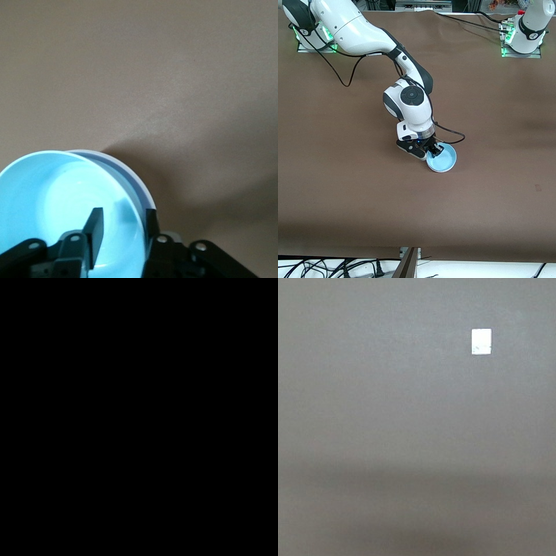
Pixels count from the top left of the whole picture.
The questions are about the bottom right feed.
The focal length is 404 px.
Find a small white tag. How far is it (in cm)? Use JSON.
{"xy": [483, 341], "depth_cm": 50.0}
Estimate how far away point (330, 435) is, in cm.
53.2
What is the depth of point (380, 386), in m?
0.517
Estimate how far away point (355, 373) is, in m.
0.515
